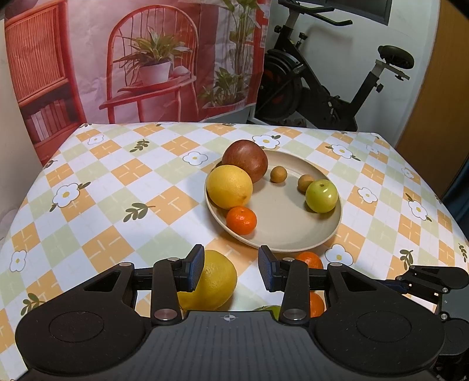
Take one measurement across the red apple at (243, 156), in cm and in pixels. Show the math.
Physical size ≈ 6.3 cm
Opposite edges: (228, 147), (266, 170)
Size in the image = √((266 − 228)² + (170 − 147)²) = 44 px
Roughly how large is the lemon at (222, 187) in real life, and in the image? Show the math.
Physical size ≈ 5.6 cm
Opposite edges: (207, 191), (251, 181)
Size in the image = √((251 − 207)² + (191 − 181)²) = 45 px
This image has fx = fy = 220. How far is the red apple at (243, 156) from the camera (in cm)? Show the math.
Depth = focal length × physical size / size in the image = 220 × 6.3 / 44 = 31.5 cm
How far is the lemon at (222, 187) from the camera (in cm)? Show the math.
Depth = focal length × physical size / size in the image = 220 × 5.6 / 45 = 27.4 cm
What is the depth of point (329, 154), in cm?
42.5
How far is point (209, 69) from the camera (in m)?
0.91
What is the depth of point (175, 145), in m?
0.40
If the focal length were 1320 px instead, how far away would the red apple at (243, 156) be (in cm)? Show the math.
Depth = focal length × physical size / size in the image = 1320 × 6.3 / 44 = 189.0 cm
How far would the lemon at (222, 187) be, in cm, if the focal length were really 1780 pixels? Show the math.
Depth = focal length × physical size / size in the image = 1780 × 5.6 / 45 = 221.5 cm
